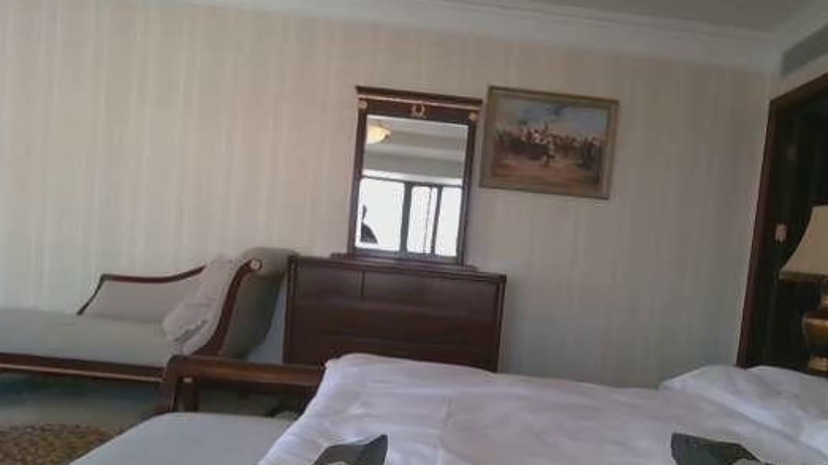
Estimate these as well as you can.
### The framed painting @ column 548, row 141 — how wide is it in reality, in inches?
31.0

